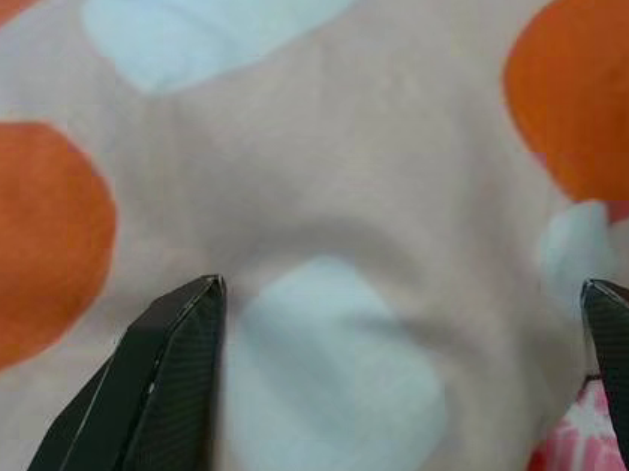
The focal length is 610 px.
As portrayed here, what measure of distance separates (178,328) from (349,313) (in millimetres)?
27

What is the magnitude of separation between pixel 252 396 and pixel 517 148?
69mm

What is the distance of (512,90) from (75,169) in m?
0.085

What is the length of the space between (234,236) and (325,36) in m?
0.043

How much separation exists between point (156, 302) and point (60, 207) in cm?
2.8

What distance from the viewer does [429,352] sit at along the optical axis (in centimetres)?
9.8

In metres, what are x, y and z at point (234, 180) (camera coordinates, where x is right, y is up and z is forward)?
(-0.014, 0.010, 0.111)

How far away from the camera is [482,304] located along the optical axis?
10.1 cm

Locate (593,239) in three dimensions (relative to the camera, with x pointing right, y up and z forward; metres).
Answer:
(0.058, -0.001, 0.121)

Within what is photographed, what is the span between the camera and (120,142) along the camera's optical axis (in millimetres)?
112

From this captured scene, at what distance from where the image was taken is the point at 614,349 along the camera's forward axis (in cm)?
9.5

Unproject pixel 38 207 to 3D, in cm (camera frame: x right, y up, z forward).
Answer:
(-4.8, 0.5, 10.9)

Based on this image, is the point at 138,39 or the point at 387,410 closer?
the point at 387,410

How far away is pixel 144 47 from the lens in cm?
11.6

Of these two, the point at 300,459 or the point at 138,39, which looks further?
the point at 138,39

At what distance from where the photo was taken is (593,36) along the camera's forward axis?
12.6 centimetres

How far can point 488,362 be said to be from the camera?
0.330 feet

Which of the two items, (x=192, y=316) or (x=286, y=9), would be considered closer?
(x=192, y=316)

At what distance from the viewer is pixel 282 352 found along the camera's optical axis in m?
0.103

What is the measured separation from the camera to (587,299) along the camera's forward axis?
0.339ft

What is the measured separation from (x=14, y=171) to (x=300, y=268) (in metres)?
0.054
